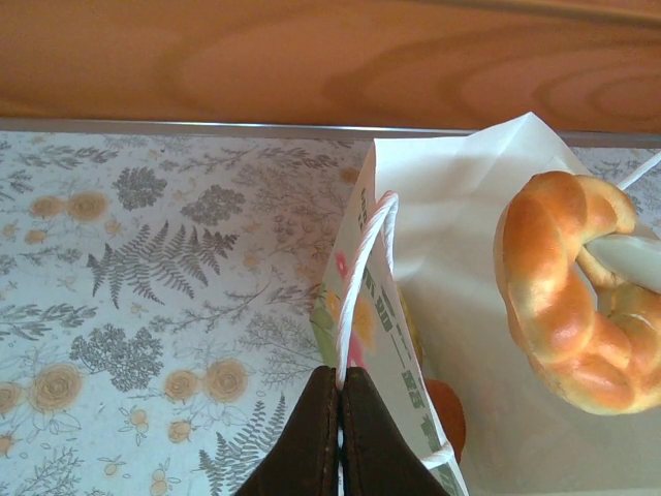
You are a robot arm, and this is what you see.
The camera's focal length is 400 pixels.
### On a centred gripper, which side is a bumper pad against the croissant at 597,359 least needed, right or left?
Left

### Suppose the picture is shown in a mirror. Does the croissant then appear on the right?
No

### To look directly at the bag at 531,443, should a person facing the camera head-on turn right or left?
Left

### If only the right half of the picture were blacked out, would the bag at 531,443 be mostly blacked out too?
Yes

